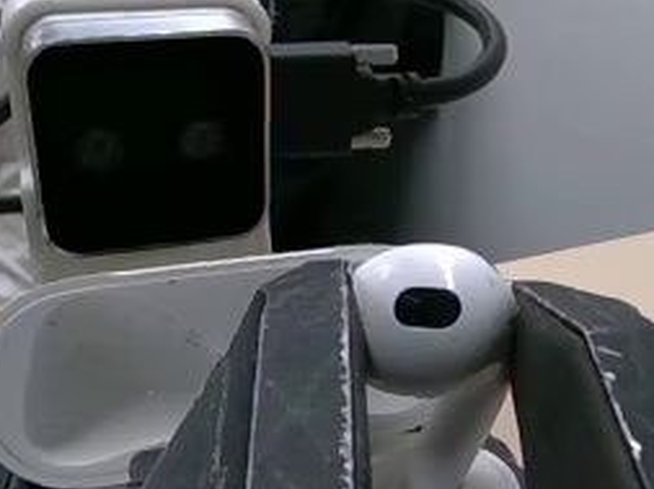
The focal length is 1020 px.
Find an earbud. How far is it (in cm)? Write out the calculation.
Pixel: (438, 309)
Edges: (432, 247), (432, 394)
Apparent span = 394 − 247 = 147 px
Actual span ≈ 1.4 cm
Depth = focal length × actual span / apparent span = 1020 × 1.4 / 147 = 9.7 cm
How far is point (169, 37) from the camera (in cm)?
16.7
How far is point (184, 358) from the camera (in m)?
0.155
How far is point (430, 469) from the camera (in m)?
0.110
